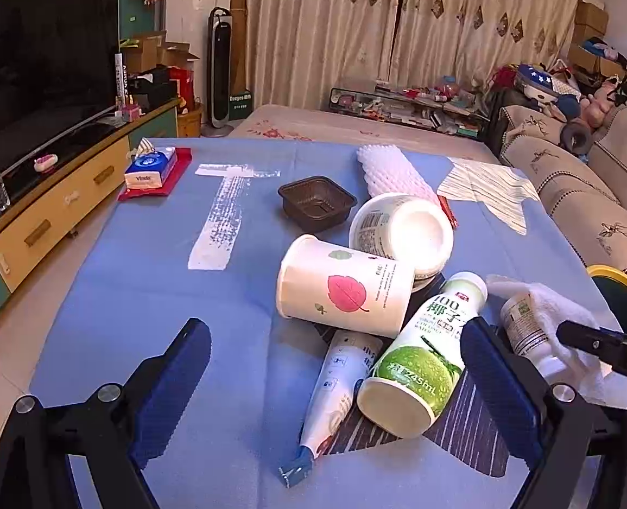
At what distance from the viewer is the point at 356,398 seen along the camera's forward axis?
202 mm

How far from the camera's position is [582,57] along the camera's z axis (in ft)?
5.205

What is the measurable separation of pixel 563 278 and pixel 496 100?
2.448 meters

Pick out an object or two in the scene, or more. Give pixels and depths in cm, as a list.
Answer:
- tissue pack (151, 168): 38.4 cm
- small white bottle (525, 323): 23.0 cm
- green-and-white coconut drink bottle (422, 361): 18.6 cm
- white tub (403, 233): 25.2 cm
- blue tablecloth (172, 312): 26.4 cm
- pink leaf (346, 293): 21.7 cm

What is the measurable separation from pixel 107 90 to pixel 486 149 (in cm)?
261.8

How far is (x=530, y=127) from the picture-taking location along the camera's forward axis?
1703 millimetres

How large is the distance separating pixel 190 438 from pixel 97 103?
2022 mm

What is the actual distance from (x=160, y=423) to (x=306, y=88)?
9.607 feet

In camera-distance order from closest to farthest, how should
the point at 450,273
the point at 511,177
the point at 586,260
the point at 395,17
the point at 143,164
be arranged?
the point at 450,273, the point at 143,164, the point at 511,177, the point at 586,260, the point at 395,17

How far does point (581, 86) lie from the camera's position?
173.8 centimetres

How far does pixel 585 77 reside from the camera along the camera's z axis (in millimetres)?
1648

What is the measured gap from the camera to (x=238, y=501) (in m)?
0.160

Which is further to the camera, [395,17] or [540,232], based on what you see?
[395,17]

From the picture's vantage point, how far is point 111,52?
1434 mm

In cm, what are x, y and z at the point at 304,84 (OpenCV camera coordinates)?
(-8.8, -144.4, 259.5)

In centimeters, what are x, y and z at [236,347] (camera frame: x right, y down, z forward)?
(-6.0, 7.2, 24.6)

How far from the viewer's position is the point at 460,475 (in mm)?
175

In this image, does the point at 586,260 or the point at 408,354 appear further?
the point at 586,260
